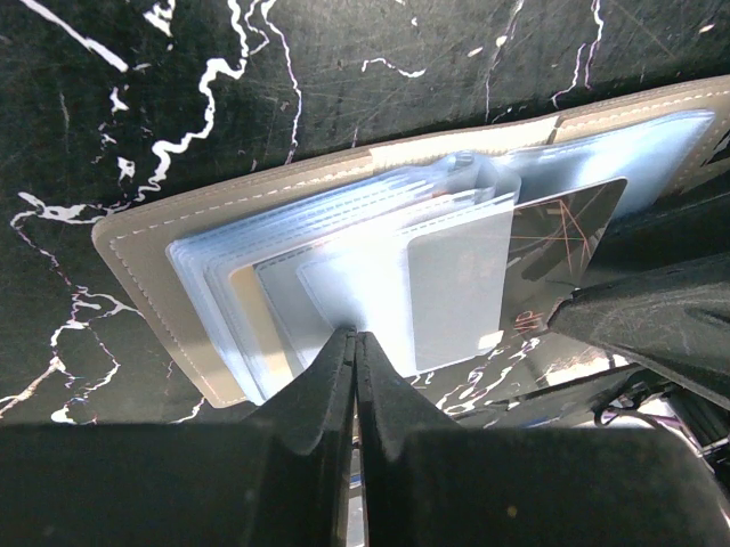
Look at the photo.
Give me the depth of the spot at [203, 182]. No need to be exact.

0.10 metres.

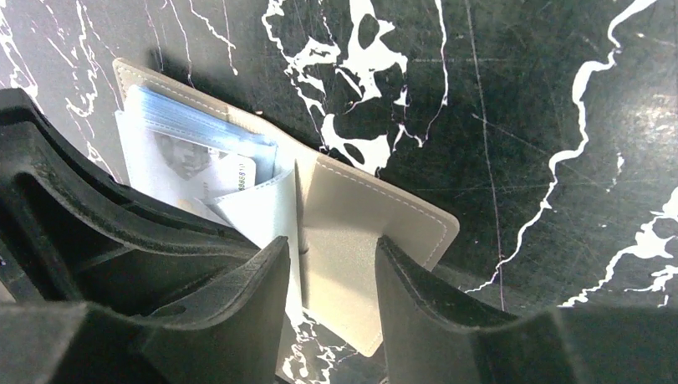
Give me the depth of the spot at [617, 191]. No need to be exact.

0.10 metres.

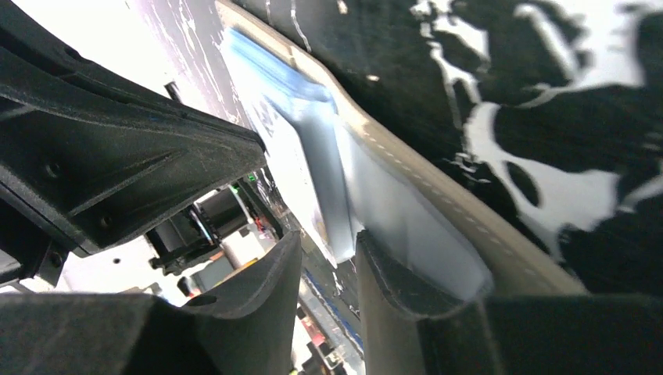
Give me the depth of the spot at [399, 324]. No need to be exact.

0.06 metres.

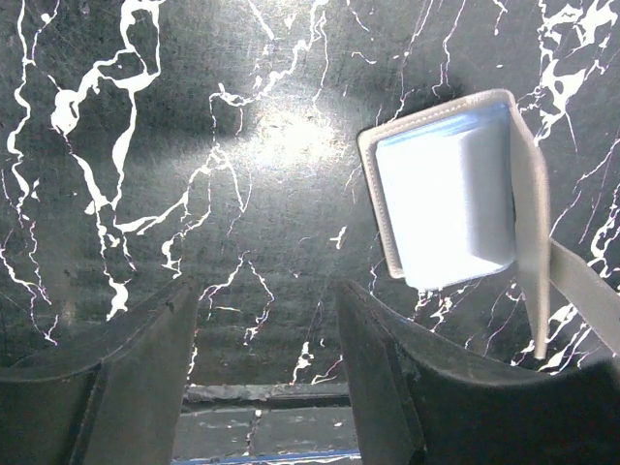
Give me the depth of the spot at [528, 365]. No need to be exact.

0.39 metres.

